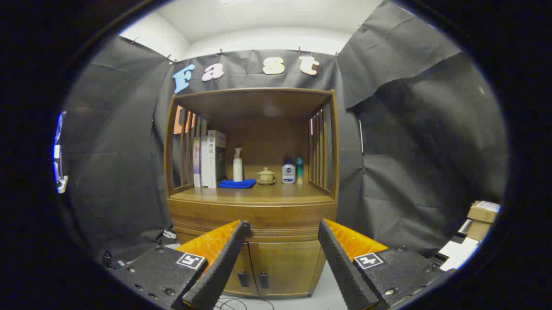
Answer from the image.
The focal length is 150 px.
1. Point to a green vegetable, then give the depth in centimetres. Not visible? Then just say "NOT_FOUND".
NOT_FOUND
2. Report the depth value at the small lidded cup. A rough figure will do. Not visible? Then just say "NOT_FOUND".
69 cm
3. Locate the wooden cabinet and estimate the distance from the camera (centimetres). Not visible? Then just say "NOT_FOUND".
[253, 145], 77 cm
4. Point to a white spray bottle. Not visible? Then just say "NOT_FOUND".
[237, 165]
